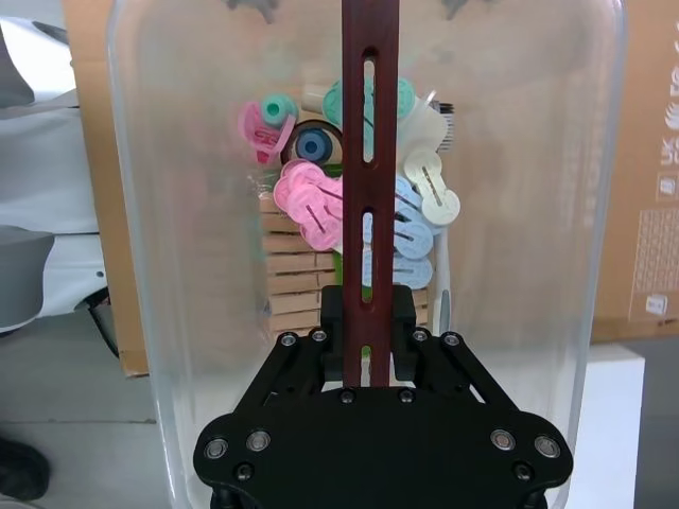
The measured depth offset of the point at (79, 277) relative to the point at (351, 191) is 505 mm.
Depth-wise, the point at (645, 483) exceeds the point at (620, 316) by 668 mm.
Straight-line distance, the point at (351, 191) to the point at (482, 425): 88 mm.
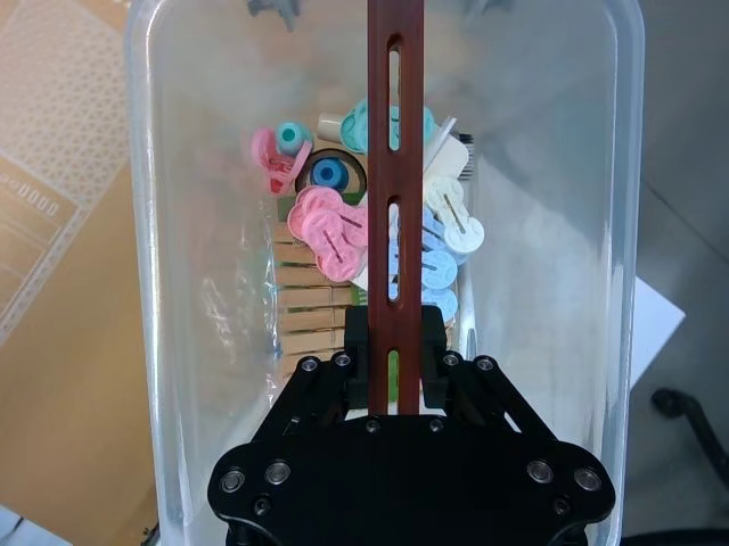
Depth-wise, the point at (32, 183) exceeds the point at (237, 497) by 312 mm.
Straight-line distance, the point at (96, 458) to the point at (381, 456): 462 mm.
